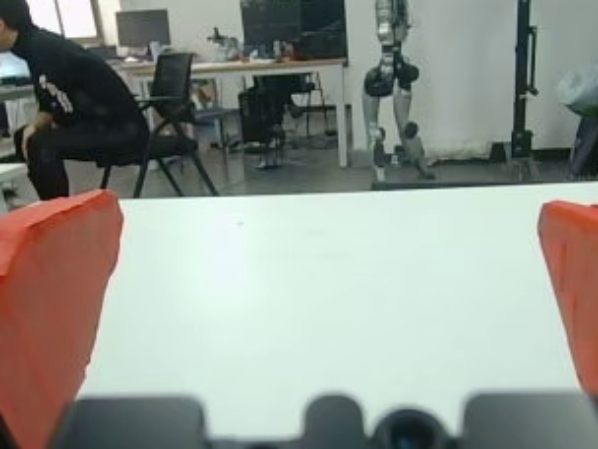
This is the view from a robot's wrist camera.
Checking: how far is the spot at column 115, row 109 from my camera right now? Around 8.0 feet.
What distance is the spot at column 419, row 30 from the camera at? Around 10.5 feet.
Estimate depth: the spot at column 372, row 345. Around 1.1 feet.
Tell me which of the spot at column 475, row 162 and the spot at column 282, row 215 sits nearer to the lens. The spot at column 282, row 215.
